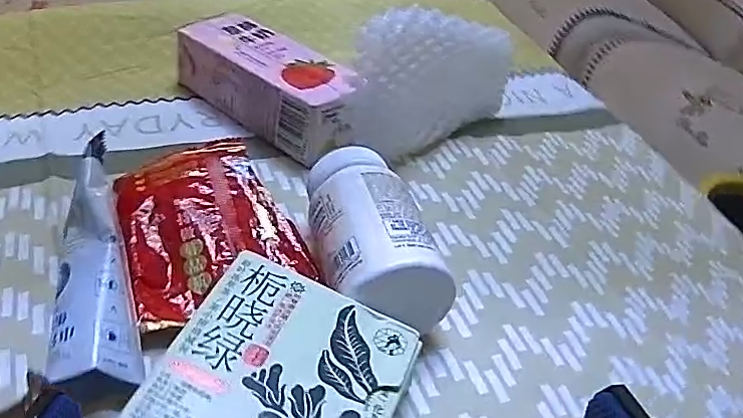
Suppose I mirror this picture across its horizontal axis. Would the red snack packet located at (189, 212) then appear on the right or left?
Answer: left
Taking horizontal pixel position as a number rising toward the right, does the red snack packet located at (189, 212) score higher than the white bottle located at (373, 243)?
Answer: no
